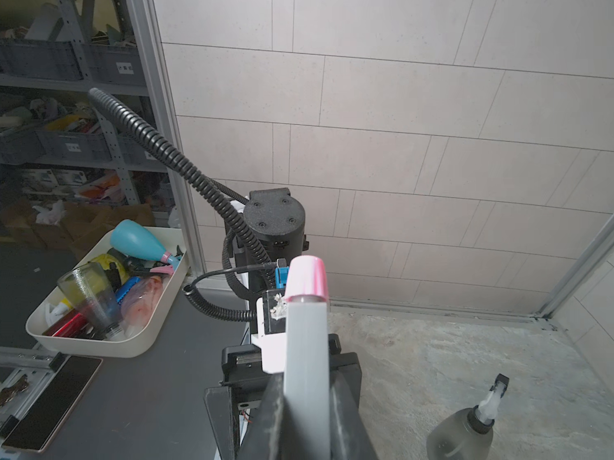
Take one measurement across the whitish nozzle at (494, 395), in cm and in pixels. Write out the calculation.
Physical size ≈ 7.5 cm
Endpoints: (481, 422), (504, 376)
Size in the image = √((504 − 481)² + (422 − 376)²) = 51 px
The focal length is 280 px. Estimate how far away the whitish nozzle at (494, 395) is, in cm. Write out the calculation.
Depth = focal length × physical size / size in the image = 280 × 7.5 / 51 = 41.2 cm
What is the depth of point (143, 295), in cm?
65.9
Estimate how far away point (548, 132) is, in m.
0.554
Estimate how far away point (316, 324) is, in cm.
8.7
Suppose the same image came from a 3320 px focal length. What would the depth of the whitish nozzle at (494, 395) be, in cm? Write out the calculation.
Depth = focal length × physical size / size in the image = 3320 × 7.5 / 51 = 488.2 cm
